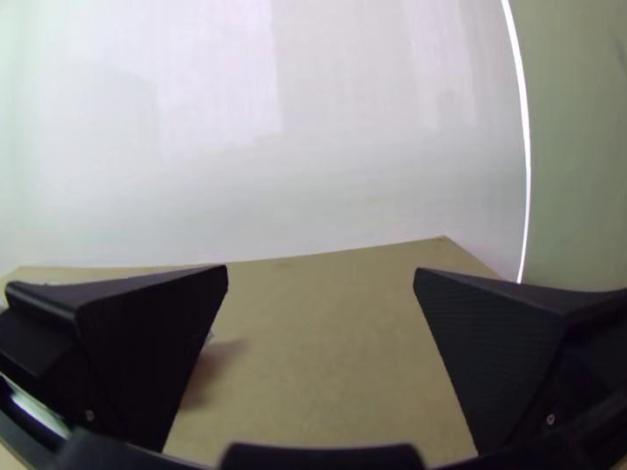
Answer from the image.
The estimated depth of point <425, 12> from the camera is 0.467 metres.
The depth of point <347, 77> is 0.512 metres.
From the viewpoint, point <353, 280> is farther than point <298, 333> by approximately 0.110 metres.
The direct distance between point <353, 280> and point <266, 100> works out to 0.365 metres.
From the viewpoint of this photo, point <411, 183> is 0.578 metres away.
